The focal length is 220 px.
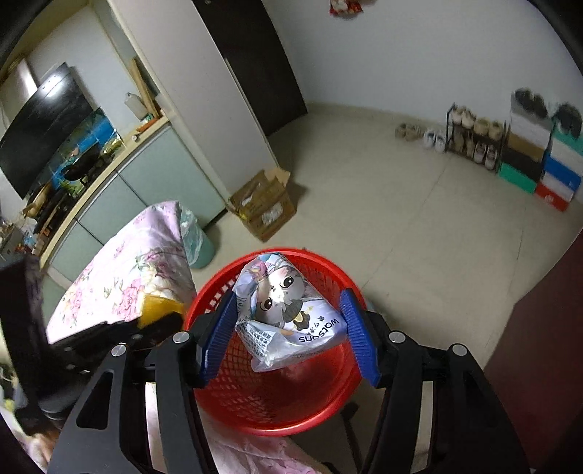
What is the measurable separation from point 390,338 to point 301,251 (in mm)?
179

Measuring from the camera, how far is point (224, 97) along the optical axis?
33.00 inches

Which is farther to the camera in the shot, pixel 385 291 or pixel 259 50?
pixel 259 50

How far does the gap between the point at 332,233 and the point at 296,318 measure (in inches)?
39.48

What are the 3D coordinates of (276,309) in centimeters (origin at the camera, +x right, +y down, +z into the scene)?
(-0.7, 3.7, 11.6)

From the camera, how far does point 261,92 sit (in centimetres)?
174.7

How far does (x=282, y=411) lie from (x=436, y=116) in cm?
184.6

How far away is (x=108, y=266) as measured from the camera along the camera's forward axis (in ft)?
1.226

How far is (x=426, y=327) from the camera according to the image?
0.676 meters

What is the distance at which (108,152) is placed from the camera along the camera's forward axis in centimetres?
110.8

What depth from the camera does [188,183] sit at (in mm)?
1197

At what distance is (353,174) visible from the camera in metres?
1.290

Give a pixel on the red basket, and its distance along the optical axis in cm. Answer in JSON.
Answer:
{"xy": [277, 412], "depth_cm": 20.3}

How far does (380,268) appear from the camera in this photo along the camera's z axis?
2.923ft

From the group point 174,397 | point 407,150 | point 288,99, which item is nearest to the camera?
point 174,397

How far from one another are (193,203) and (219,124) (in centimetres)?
55.8

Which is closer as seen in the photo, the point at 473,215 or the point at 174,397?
the point at 174,397

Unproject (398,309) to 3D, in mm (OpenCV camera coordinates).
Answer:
(419, 269, 763)
